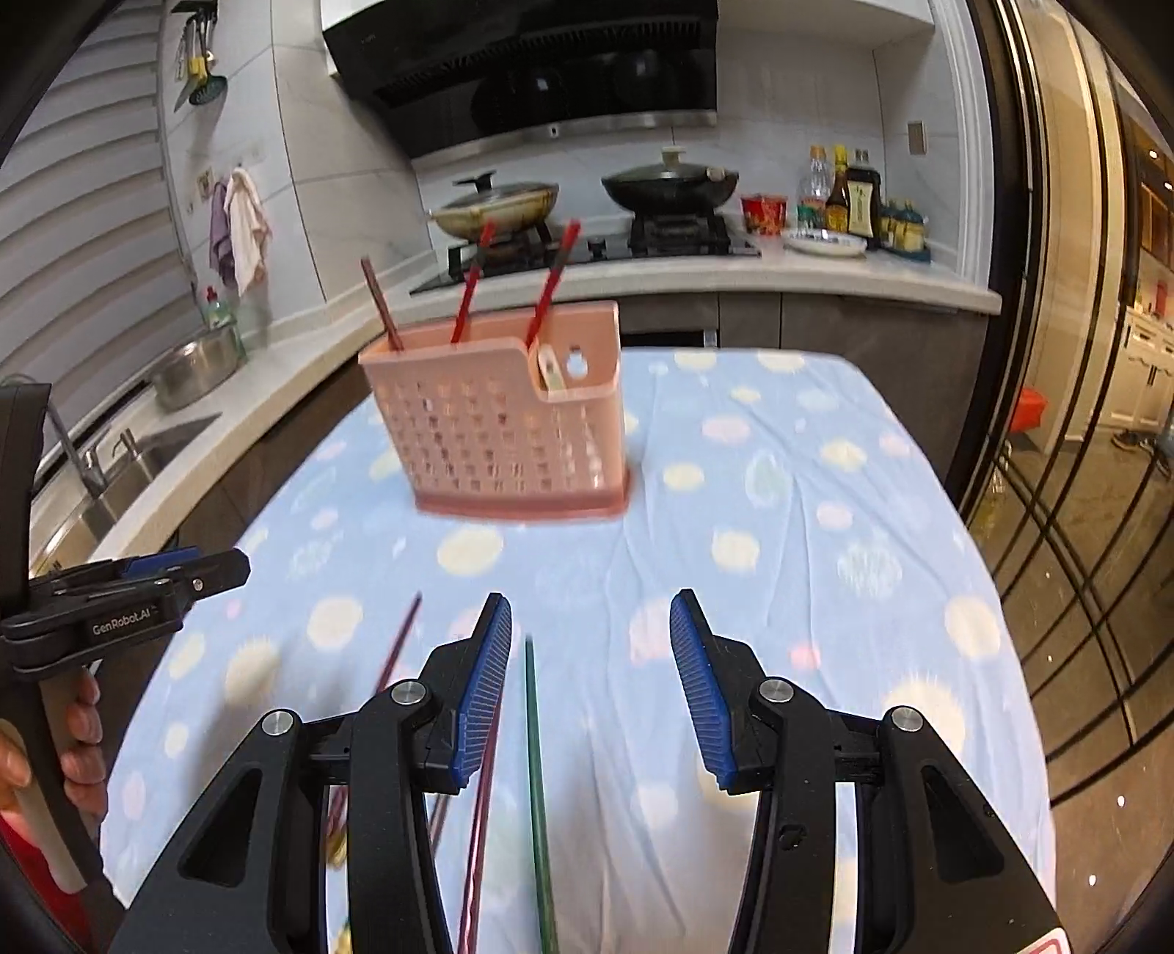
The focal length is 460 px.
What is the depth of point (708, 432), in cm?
41.8
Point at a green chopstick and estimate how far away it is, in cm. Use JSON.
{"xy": [544, 856], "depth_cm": 16.6}
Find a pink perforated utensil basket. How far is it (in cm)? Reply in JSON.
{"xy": [491, 445], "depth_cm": 31.7}
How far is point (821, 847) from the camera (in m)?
0.042
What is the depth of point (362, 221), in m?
0.909
